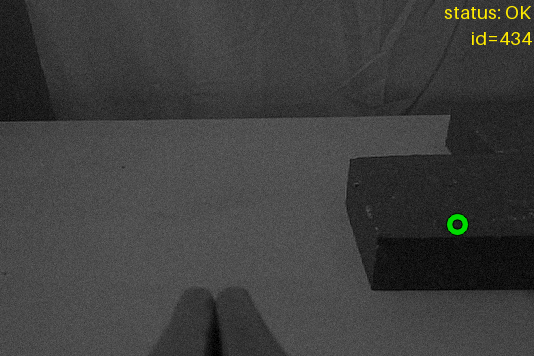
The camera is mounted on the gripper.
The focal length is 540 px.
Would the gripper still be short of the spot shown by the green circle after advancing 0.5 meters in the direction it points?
No
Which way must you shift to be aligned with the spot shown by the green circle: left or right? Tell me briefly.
Right, no doubt.
